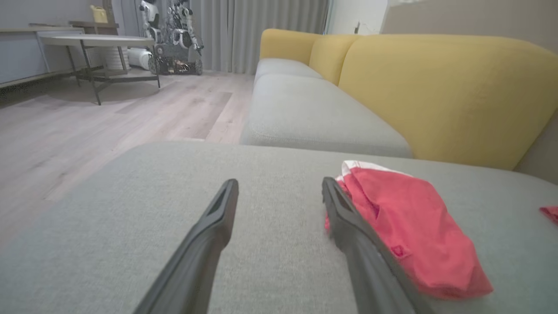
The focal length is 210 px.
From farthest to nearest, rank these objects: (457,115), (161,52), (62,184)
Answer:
(161,52) > (62,184) > (457,115)

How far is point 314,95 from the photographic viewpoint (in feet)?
3.233

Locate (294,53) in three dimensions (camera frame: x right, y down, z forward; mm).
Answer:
(198, -1402, 2641)

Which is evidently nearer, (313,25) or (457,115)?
(457,115)

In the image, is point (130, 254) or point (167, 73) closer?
point (130, 254)

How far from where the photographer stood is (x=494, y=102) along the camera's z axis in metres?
0.540

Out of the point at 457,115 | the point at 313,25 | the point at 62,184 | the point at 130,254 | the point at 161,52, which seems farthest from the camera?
the point at 313,25

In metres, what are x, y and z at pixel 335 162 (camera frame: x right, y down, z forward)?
(0.115, -0.008, 0.436)

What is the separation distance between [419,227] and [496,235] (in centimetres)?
17.8

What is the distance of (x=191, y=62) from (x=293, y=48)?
1.462 meters

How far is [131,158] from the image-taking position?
39.8 cm

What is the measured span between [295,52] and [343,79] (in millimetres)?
1442

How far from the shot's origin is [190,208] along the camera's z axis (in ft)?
0.932

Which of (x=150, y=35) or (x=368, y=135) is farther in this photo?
(x=150, y=35)

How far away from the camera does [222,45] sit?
3320 millimetres

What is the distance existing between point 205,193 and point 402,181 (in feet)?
0.884

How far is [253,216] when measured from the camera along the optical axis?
0.279m

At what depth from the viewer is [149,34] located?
9.329ft

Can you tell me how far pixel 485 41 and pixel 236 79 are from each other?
289.4 cm

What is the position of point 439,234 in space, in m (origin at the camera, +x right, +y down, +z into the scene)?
(0.174, 0.075, 0.225)

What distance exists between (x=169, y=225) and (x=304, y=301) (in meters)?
0.177

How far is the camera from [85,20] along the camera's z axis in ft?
7.643

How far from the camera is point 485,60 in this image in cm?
53.2
